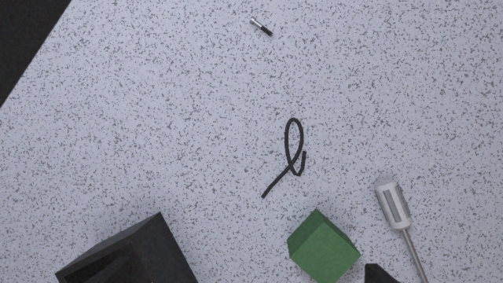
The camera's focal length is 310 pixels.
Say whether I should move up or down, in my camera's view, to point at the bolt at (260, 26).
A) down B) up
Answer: B) up
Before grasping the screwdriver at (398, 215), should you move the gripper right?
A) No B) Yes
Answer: B) Yes
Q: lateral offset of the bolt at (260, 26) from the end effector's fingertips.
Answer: 0.01 meters to the right
